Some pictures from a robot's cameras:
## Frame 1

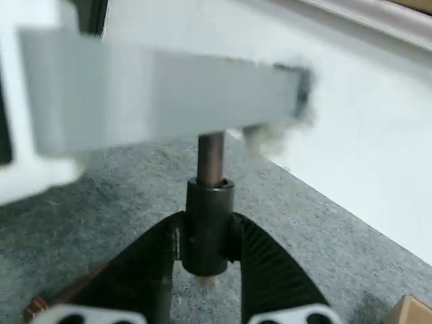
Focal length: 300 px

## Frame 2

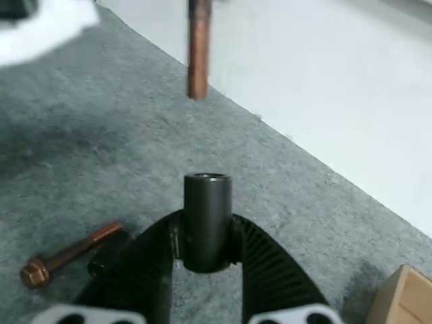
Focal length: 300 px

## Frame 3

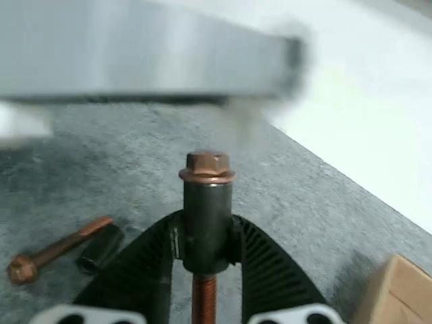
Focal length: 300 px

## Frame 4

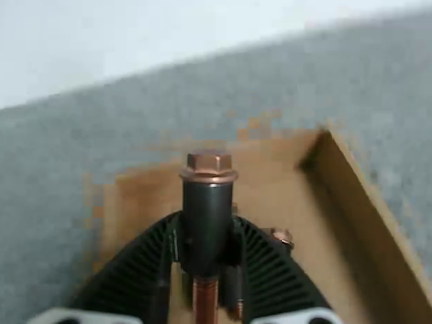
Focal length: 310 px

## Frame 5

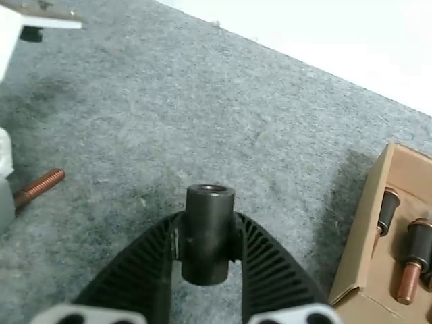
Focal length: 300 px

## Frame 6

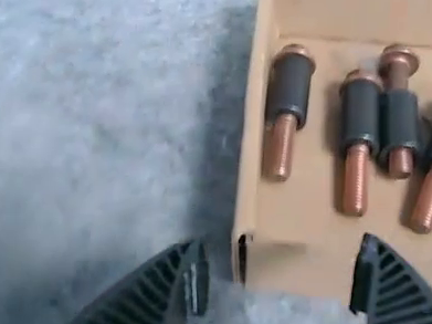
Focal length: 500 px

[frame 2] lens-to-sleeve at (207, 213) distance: 0.115m
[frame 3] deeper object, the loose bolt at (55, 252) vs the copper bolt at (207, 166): The loose bolt
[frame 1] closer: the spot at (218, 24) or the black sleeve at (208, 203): The black sleeve at (208, 203)
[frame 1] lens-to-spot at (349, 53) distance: 0.410m
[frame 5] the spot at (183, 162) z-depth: 0.250m
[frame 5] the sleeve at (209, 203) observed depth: 0.119m
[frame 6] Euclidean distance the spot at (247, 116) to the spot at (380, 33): 0.119m
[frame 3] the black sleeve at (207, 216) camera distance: 0.115m
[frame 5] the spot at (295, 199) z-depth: 0.247m
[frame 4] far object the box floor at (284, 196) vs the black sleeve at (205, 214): The box floor
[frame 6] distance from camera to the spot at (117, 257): 0.189m
